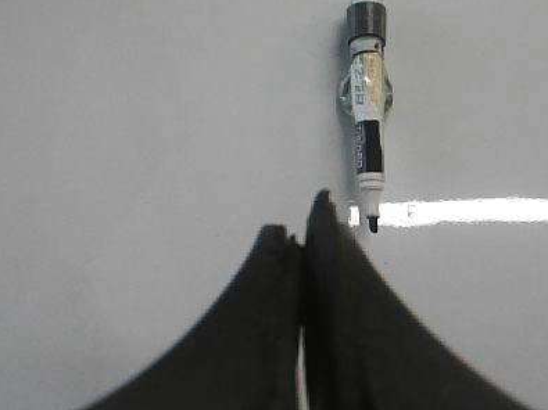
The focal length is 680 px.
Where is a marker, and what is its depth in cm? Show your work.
Pixel: (366, 92)
Edges: (344, 108), (389, 108)
Apparent size = 389 - 344 = 45 px
Physical size ~ 2.5 cm
Distance = focal length * physical size / apparent size = 680 * 2.5 / 45 = 37.8 cm
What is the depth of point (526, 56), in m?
0.383
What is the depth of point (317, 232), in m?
0.117
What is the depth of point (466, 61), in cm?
38.3
